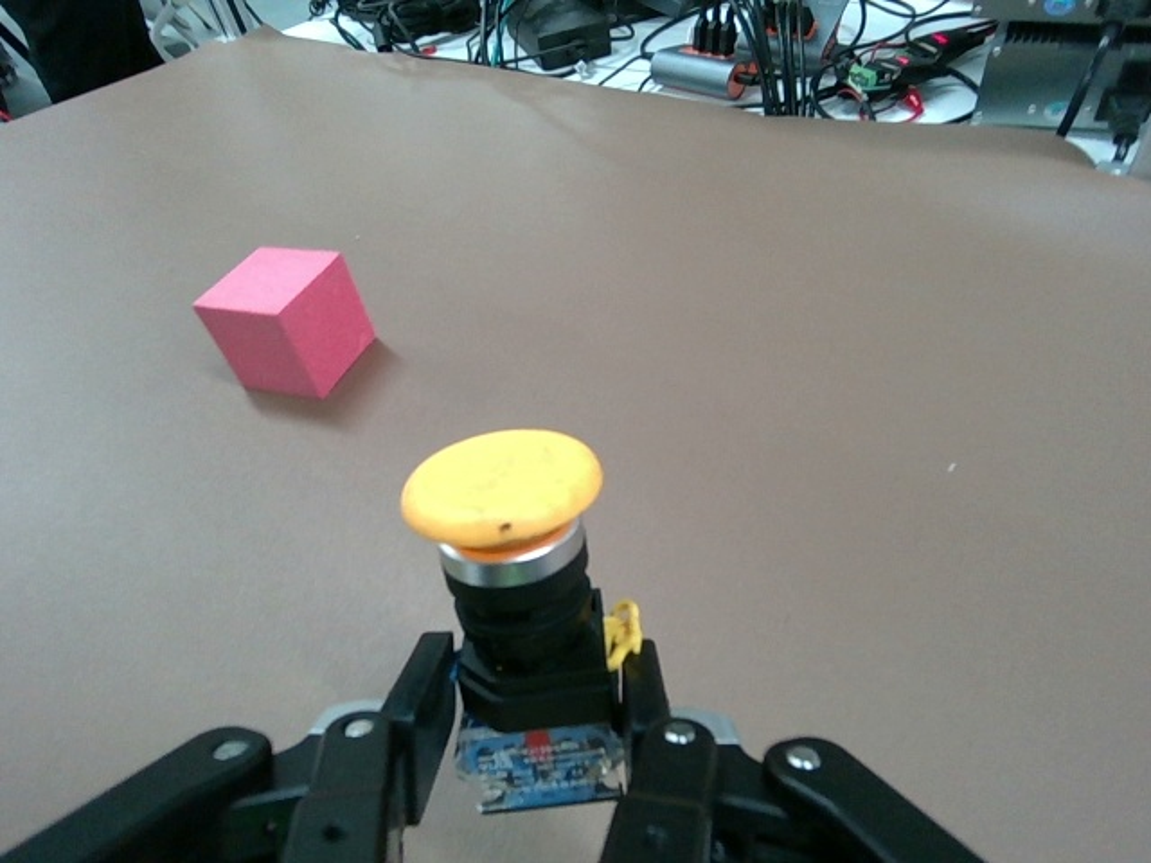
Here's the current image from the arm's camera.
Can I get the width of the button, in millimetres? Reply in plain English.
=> 37 mm
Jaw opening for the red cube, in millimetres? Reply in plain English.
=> About 83 mm.
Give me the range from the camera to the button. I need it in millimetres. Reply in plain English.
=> It's roughly 122 mm from the lens.
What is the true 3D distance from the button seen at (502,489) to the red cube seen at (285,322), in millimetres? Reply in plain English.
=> It comes to 275 mm.
